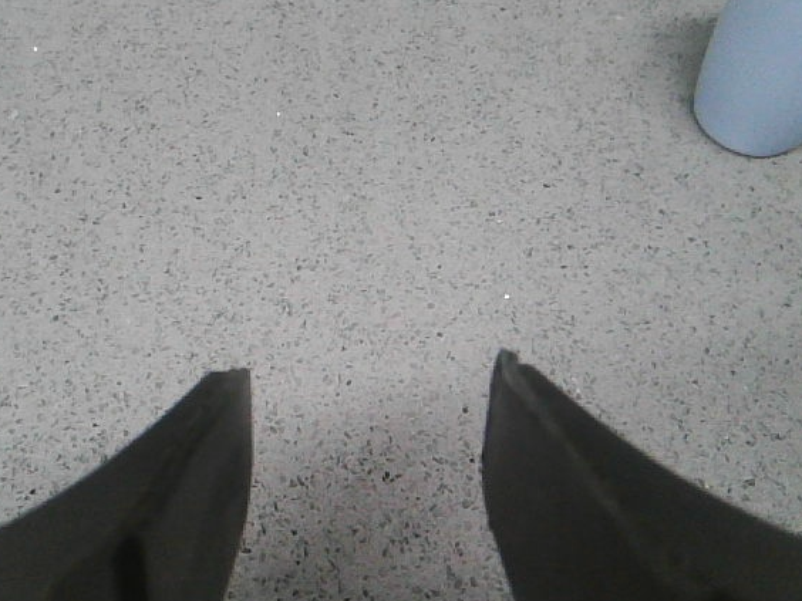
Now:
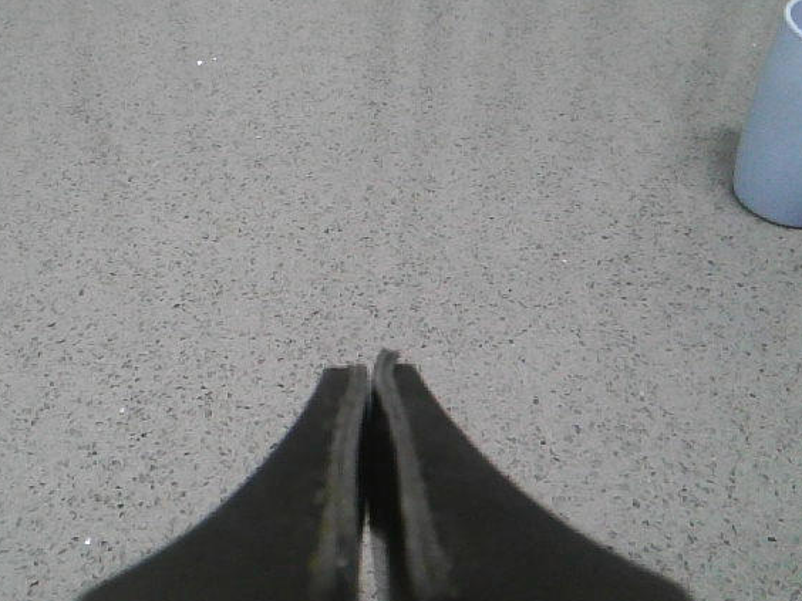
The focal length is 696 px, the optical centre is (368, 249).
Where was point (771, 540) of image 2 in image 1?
hidden
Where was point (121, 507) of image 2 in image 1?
hidden
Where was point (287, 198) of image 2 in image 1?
[179, 154]
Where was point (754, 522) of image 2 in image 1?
hidden
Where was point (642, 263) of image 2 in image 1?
[585, 218]
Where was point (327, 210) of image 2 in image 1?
[228, 170]
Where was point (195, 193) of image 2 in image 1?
[66, 155]
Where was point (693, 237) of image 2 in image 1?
[644, 179]
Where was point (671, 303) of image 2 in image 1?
[615, 269]
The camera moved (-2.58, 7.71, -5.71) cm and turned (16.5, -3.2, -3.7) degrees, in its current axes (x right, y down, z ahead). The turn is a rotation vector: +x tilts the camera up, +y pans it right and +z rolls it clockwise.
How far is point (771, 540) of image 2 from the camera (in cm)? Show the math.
Match in image 1: hidden, so can't triangulate
Depth: about 26.2 cm
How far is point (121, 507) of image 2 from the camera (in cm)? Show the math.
Match in image 1: hidden, so can't triangulate
Depth: about 26.8 cm
